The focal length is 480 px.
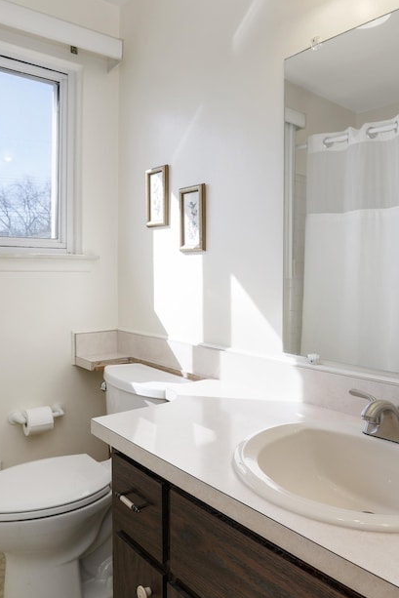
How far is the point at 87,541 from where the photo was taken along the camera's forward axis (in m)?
1.73

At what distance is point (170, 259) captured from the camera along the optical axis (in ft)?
6.65

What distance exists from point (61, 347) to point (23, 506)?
836 millimetres

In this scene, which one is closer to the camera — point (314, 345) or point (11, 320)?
point (314, 345)

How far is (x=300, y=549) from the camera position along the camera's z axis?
0.73 metres

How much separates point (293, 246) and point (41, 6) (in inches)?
64.3

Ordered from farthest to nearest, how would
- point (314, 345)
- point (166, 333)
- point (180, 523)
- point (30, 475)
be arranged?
point (166, 333) > point (30, 475) > point (314, 345) > point (180, 523)

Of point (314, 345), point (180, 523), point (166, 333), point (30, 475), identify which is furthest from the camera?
point (166, 333)

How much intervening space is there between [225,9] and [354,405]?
4.71 feet

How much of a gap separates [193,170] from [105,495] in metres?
1.22

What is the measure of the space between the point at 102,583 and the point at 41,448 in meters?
0.64

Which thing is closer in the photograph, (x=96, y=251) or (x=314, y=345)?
(x=314, y=345)

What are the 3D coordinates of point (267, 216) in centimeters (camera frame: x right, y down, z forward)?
(23, -28, 155)

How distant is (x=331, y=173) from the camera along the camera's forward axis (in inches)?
52.6

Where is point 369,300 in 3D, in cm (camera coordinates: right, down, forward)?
(46, 0, 127)

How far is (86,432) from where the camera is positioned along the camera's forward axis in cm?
236

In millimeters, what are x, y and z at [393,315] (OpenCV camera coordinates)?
(499, 40, 1217)

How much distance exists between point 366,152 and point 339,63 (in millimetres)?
285

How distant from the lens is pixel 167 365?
6.72ft

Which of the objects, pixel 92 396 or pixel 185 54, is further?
pixel 92 396

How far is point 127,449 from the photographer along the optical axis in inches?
44.4

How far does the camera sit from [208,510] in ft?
3.05

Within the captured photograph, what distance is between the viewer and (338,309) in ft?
4.44
